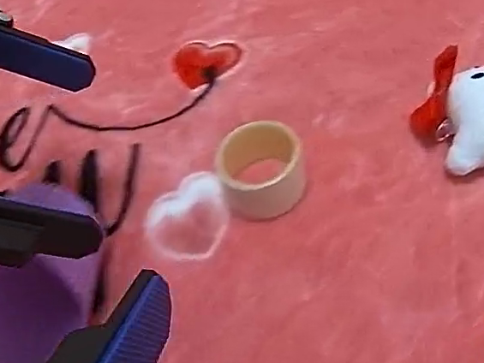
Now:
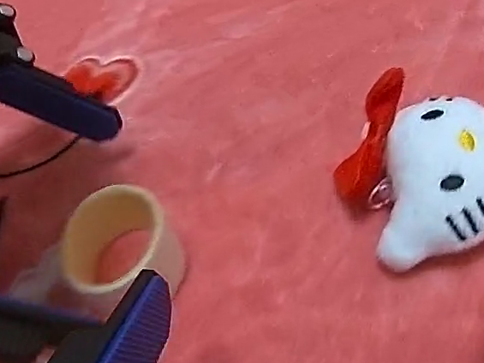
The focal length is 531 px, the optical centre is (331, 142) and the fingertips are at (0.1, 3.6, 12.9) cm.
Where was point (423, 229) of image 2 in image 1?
[478, 144]
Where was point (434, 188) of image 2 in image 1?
[483, 118]
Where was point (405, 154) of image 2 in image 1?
[462, 99]
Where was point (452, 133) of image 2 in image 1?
out of view
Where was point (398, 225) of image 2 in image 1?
[460, 144]
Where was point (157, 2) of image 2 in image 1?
[248, 2]
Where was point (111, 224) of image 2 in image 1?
[260, 146]
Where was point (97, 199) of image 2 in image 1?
[241, 132]
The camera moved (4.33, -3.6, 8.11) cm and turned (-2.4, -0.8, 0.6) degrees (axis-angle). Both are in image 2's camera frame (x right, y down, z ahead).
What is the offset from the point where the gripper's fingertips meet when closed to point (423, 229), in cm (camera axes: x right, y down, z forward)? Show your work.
In image 1: (478, 144)
Lens distortion: small
With the camera's turn undone = (478, 144) rotated by (2.4, 0.8, -0.6) degrees = (486, 120)
Disparity in y = 120 - 229 = -109 px
Pixels from centre = 120 - 142 = -22 px
Depth = (focal length * move down - pixels from centre * move ahead) / disparity = (531 * (-3.6) - (-22) * 8.11) / (-109) = (-1911.6 - (-178.42)) / (-109) = -1733.18 / (-109) = 15.9 cm
Right of the camera = (x - centre x) * depth / focal length = (423 - 331) * 15.9 / 531 = 2.8 cm
Down from the camera = (y - centre y) * depth / focal length = (229 - 142) * 15.9 / 531 = 2.6 cm
Offset = (right, down, depth) - fingertips = (2.8, 2.6, 15.9) - (0.1, 3.6, 12.9) = (2.7, -1.0, 3.0) cm
Would closing now pinch that exact spot? no
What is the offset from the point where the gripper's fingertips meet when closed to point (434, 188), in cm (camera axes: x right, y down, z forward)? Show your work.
In image 1: (483, 118)
Lens distortion: small
With the camera's turn undone = (483, 118) rotated by (2.4, 0.8, -0.6) degrees = (491, 94)
Disparity in y = 94 - 188 = -94 px
Pixels from centre = 94 - 142 = -48 px
Depth = (focal length * move down - pixels from centre * move ahead) / disparity = (531 * (-3.6) - (-48) * 8.11) / (-94) = (-1911.6 - (-389.28)) / (-94) = -1522.32 / (-94) = 16.2 cm
Right of the camera = (x - centre x) * depth / focal length = (434 - 331) * 16.2 / 531 = 3.1 cm
Down from the camera = (y - centre y) * depth / focal length = (188 - 142) * 16.2 / 531 = 1.4 cm
Offset = (right, down, depth) - fingertips = (3.1, 1.4, 16.2) - (0.1, 3.6, 12.9) = (3.0, -2.2, 3.3) cm
Would closing now pinch that exact spot? no
